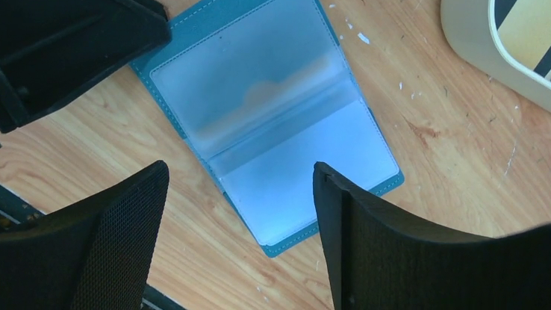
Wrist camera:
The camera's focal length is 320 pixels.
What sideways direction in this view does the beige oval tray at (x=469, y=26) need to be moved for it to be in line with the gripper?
left

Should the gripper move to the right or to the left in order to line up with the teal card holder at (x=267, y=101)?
right

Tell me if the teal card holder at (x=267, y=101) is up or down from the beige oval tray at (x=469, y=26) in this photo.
down

